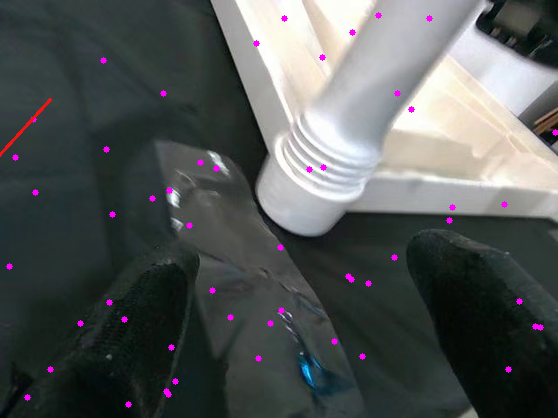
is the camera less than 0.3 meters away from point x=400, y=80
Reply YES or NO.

YES.

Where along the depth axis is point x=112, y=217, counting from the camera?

Depth: 0.177 meters.

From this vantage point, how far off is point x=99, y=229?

The depth is 0.171 meters.

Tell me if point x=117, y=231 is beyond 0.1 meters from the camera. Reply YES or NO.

YES.

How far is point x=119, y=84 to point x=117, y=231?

0.124 meters

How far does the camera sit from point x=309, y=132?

The camera is 0.176 meters from point x=309, y=132.

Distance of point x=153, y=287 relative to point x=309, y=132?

Somewhere around 0.122 meters.

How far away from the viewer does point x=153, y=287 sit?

Approximately 0.074 meters.

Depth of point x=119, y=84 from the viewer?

The depth is 0.243 meters.

